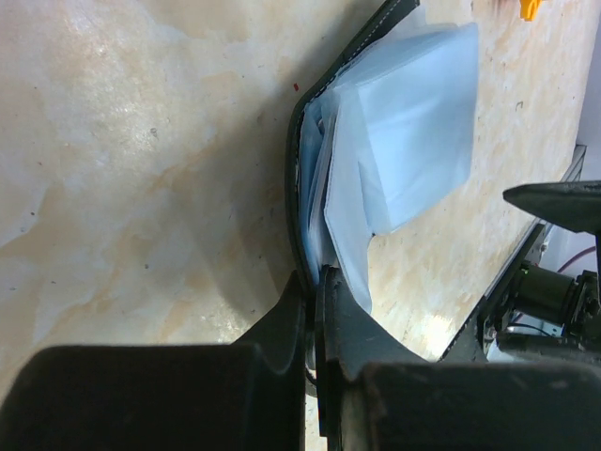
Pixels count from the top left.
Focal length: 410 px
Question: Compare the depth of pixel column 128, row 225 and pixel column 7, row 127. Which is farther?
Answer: Pixel column 128, row 225.

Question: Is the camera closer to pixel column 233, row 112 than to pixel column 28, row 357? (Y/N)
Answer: N.

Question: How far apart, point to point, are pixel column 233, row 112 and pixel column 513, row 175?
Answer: 358 millimetres.

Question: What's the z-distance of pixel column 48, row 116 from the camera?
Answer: 106 millimetres.

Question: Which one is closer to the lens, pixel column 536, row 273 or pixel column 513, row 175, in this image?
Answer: Pixel column 513, row 175.

